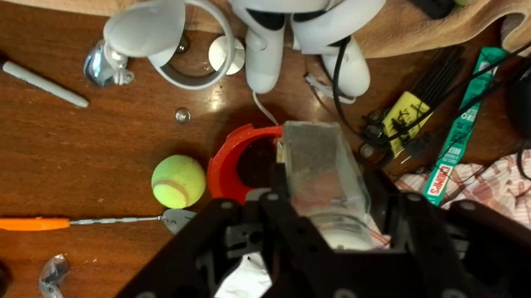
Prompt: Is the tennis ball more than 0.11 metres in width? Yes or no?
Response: no

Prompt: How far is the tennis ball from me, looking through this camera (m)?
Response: I'd say 0.341 metres.

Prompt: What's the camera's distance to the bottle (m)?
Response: Estimated at 0.176 metres.

